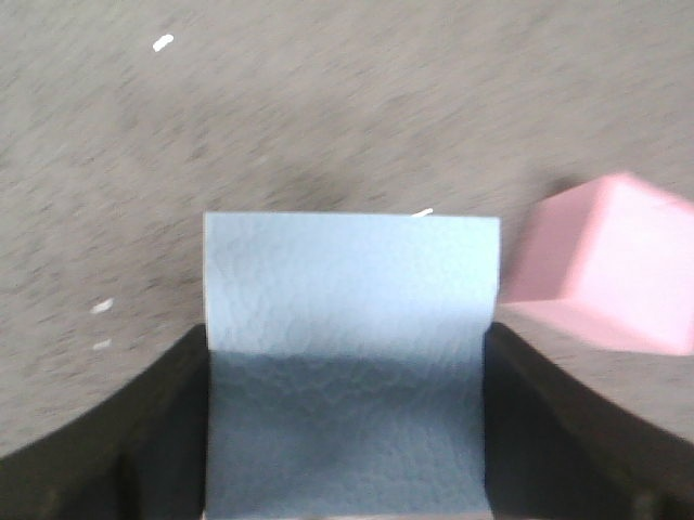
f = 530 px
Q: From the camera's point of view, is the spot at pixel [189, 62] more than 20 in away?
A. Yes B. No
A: B
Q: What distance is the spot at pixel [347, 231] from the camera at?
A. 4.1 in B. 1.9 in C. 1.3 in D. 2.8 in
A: A
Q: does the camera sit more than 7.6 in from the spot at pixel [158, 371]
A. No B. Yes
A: A
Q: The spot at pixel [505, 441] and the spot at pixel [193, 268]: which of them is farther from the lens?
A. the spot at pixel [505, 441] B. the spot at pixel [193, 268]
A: B
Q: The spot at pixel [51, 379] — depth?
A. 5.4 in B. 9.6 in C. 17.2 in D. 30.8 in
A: B
